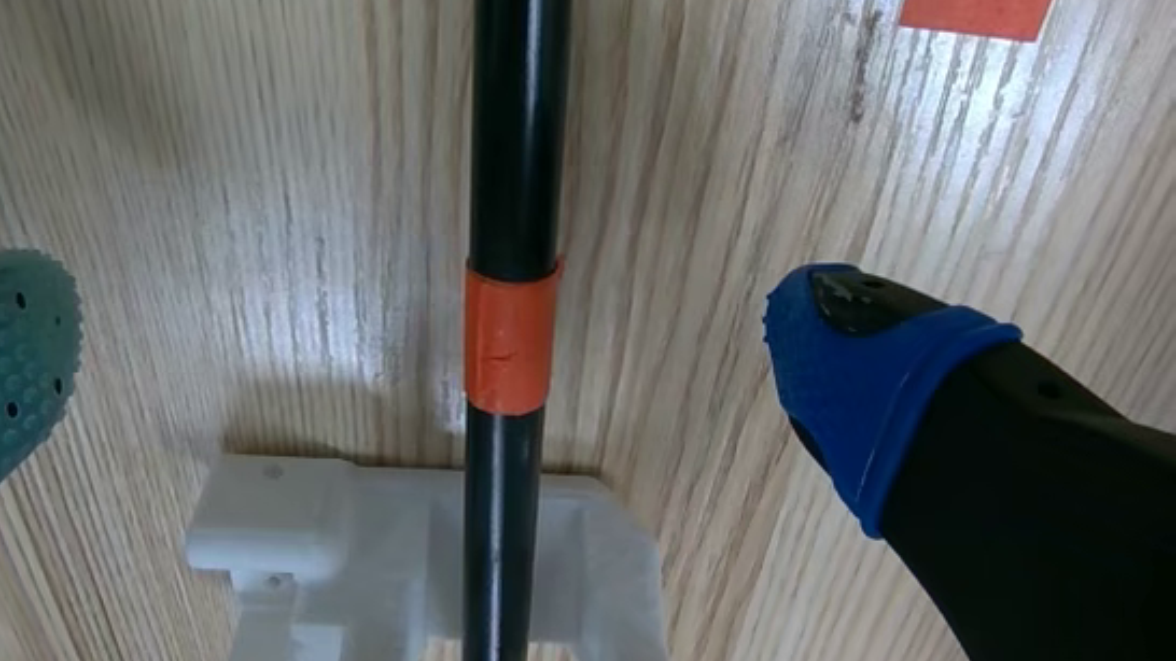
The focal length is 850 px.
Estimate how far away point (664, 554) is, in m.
0.177
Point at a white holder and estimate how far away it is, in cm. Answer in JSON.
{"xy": [283, 539], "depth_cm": 14.2}
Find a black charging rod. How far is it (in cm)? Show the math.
Pixel: (520, 76)
Edges: (469, 254), (557, 256)
Apparent size = sqrt((557 - 469)^2 + (256 - 254)^2) = 88 px
Real size ≈ 1.1 cm
Depth = focal length * real size / apparent size = 850 * 1.1 / 88 = 10.6 cm
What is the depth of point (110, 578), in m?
0.188
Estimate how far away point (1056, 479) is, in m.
0.065
